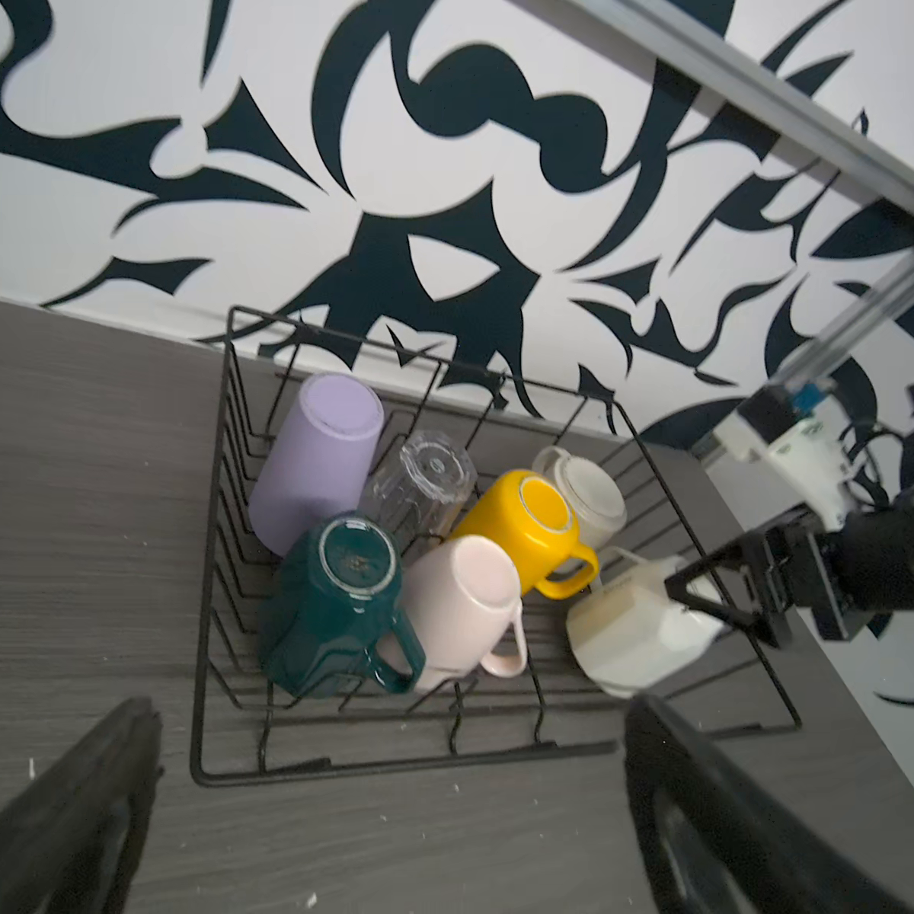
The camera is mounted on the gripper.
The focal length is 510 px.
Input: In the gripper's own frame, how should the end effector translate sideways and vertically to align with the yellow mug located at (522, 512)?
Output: To line the gripper up with the yellow mug located at (522, 512) in its own frame, it should move 11.1 centimetres to the right and 14.1 centimetres down.
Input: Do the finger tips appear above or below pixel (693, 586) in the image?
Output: The finger tips appear below pixel (693, 586) in the image.
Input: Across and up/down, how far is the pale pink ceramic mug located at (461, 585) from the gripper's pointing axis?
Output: The gripper should go 5.1 centimetres to the right and 13.6 centimetres down.
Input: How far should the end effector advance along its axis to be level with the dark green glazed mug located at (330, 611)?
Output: About 15.3 centimetres.
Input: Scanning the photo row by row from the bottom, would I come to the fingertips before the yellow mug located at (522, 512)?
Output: Yes.
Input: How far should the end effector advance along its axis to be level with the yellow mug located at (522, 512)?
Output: About 27.1 centimetres.
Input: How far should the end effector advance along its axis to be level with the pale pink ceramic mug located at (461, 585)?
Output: About 18.8 centimetres.
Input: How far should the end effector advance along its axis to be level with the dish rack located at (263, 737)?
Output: About 16.1 centimetres.
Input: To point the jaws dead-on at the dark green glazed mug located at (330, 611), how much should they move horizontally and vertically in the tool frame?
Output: To center the dark green glazed mug located at (330, 611) on the tool axis, the gripper moves 2.9 centimetres to the left and 12.1 centimetres down.
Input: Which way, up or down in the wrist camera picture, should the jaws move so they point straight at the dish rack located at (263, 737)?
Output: Down, in the image.
